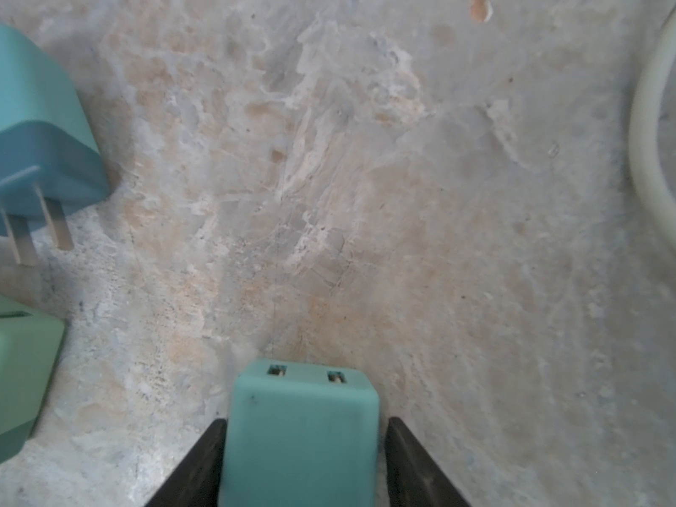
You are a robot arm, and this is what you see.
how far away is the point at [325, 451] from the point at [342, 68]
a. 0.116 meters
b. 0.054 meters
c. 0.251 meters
a
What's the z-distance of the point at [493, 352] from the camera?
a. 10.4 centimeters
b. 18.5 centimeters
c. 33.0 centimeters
a
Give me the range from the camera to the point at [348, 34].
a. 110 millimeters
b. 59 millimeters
a
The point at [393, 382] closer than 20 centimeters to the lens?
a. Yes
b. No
a
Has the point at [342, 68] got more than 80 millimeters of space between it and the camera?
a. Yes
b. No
a
